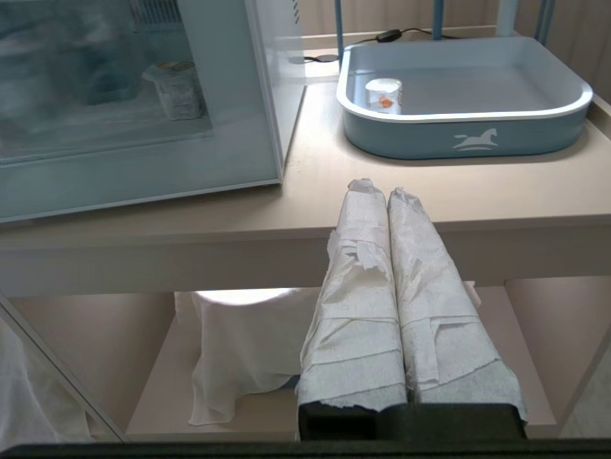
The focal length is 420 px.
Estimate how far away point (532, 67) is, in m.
0.717
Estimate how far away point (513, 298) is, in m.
0.953
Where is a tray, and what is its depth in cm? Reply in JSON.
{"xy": [496, 99], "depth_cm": 67.3}
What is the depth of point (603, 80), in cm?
102.8
